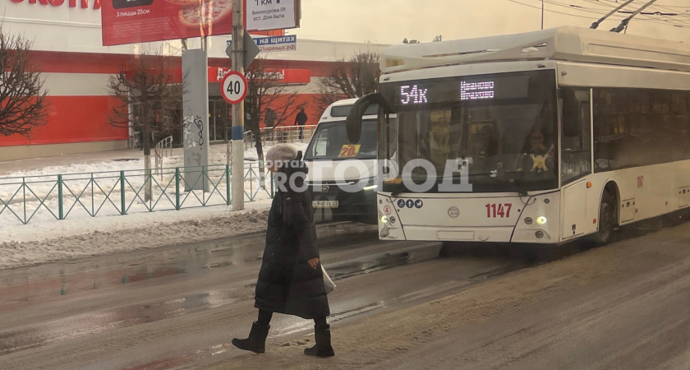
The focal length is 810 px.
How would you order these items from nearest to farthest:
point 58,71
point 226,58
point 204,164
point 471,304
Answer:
point 471,304 < point 204,164 < point 58,71 < point 226,58

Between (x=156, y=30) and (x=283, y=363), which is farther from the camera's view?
(x=156, y=30)

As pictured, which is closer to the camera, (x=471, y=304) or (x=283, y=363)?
(x=283, y=363)

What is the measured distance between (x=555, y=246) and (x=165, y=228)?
291 inches

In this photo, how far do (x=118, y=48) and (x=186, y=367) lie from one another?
34.0 meters

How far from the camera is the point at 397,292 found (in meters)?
9.36

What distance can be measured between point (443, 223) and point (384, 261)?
43.9 inches

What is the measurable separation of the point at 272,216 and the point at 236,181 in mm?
12139

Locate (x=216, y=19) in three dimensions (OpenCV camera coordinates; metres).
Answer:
(-3.66, -4.72, 23.00)

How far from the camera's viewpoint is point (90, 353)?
6.69 m

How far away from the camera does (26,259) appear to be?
12641mm

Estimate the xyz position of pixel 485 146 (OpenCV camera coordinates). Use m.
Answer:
(1.92, -0.52, 11.05)

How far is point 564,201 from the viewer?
11.0m

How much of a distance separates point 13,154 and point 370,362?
105 ft

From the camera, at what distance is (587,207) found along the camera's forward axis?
11.7m

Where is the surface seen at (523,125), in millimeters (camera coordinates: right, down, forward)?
(2416, -805, 10914)

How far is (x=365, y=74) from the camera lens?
1563 inches

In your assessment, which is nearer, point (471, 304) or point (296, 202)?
point (296, 202)

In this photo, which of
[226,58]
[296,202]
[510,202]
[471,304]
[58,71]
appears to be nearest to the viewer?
[296,202]

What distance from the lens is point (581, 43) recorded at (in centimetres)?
1154

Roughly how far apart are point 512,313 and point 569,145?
3.88m

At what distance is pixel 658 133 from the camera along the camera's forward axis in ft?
45.8

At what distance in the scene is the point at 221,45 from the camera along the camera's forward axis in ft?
141
